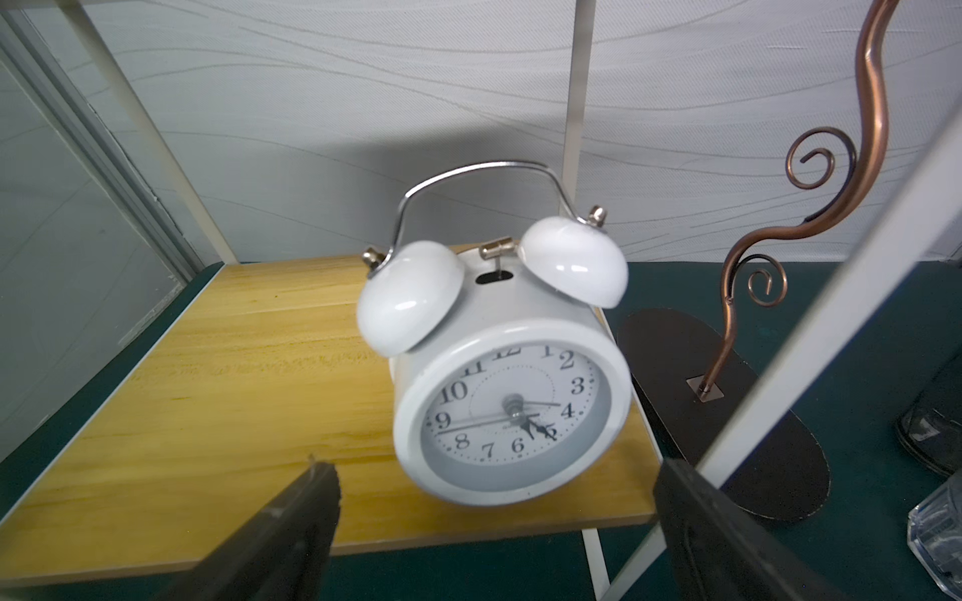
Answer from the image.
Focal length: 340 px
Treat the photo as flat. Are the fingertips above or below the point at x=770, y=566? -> above
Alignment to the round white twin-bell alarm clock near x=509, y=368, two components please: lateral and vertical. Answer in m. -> right: 0.003 meters, up: 0.017 meters
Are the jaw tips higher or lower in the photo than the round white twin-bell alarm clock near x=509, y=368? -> lower
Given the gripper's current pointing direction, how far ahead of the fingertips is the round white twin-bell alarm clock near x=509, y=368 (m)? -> 0.030 meters
